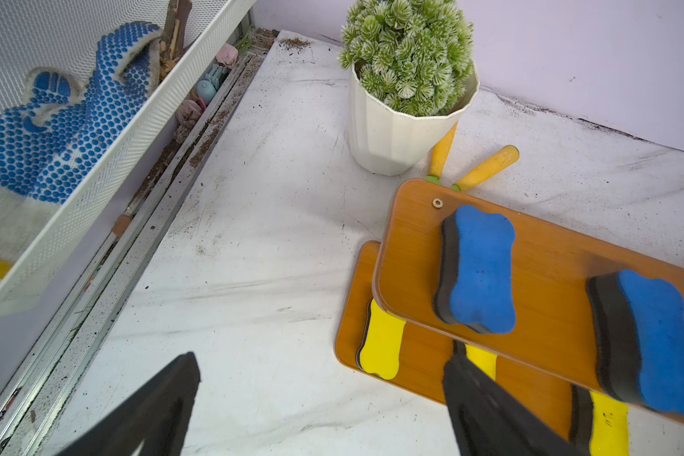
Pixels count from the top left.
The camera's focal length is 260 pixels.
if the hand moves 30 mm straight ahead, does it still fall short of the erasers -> Yes.
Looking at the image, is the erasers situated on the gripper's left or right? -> Right.
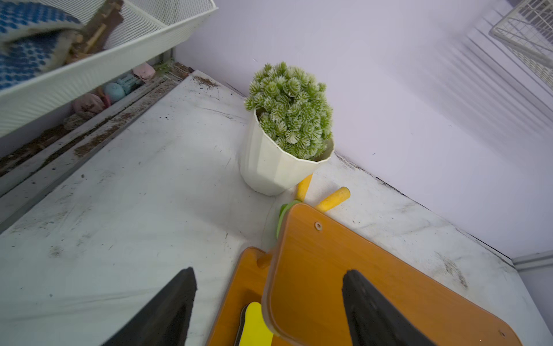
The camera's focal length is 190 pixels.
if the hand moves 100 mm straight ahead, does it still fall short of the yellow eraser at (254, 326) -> No.
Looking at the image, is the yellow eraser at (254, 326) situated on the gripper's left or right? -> Left.
